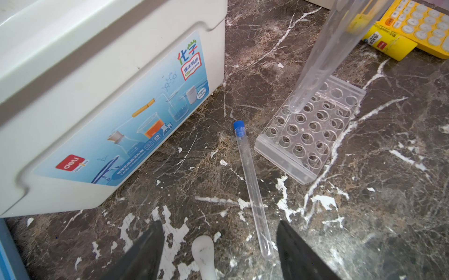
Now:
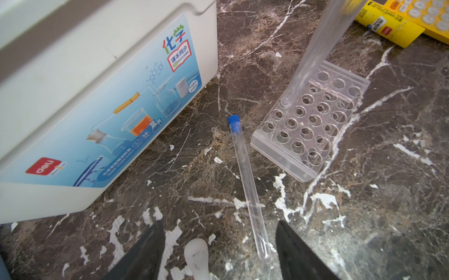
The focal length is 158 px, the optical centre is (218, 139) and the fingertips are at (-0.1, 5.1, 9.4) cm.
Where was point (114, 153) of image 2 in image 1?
[129, 154]
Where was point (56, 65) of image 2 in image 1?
[92, 75]
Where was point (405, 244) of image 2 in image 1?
[401, 245]
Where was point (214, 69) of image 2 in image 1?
[221, 78]
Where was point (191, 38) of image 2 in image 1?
[202, 51]
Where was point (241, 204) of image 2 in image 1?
[245, 204]
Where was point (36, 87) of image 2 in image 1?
[74, 93]
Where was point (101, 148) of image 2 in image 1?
[118, 148]
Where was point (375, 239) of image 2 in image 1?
[372, 239]
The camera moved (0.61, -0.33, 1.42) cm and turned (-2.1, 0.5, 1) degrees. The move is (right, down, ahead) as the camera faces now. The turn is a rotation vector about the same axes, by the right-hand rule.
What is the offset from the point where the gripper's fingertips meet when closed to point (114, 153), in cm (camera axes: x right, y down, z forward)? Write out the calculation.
In image 1: (129, 154)
Lens distortion: small, but non-square pixels can throw off triangulation
Depth by eye: about 17.4 cm
Right of the camera = (x - centre x) * depth / focal length = (114 - 218) * 17.4 / 158 = -11.5 cm
Down from the camera = (y - centre y) * depth / focal length = (153 - 139) * 17.4 / 158 = 1.5 cm
Offset = (right, down, depth) - fingertips = (-11.5, 1.5, 17.4) - (-0.1, 5.1, 9.4) = (-11.4, -3.6, 8.0) cm
Would closing now pinch that exact spot? no
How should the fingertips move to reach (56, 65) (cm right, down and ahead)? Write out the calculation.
In image 1: (92, 75)
Lens distortion: small
Corrected for the turn = (92, 75) rotated by (2.1, -0.5, -1) degrees = (87, 70)
Disparity in x = 87 - 56 = 31 px
Pixels from centre = 87 - 218 = -131 px
Depth = (focal length * move right - pixels from centre * move ahead) / disparity = (158 * 0.61 - (-131) * 1.42) / 31 = (96.38 - (-186.02)) / 31 = 282.4 / 31 = 9.1 cm
Right of the camera: about -9.4 cm
Down from the camera: about -4.0 cm
Offset = (right, down, depth) - fingertips = (-9.4, -4.0, 9.1) - (-0.1, 5.1, 9.4) = (-9.3, -9.1, -0.3) cm
Would closing now pinch that exact spot? no
